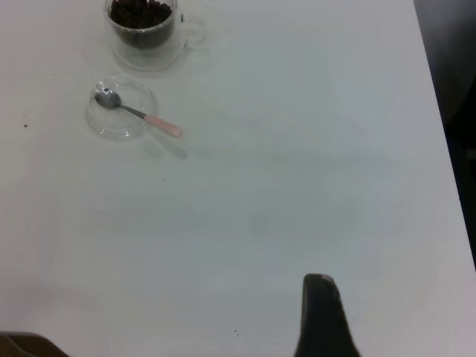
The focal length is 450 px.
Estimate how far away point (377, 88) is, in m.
0.577
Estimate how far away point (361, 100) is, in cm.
56.7
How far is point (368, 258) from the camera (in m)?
0.474
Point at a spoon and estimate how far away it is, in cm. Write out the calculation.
Pixel: (106, 97)
Edge pixels: (96, 93), (181, 135)
Apparent size = sqrt((181 - 96)**2 + (135 - 93)**2) = 95 px
Real size ~ 11.9 cm
Distance from the camera = focal length * real size / apparent size = 450 * 11.9 / 95 = 56.4 cm
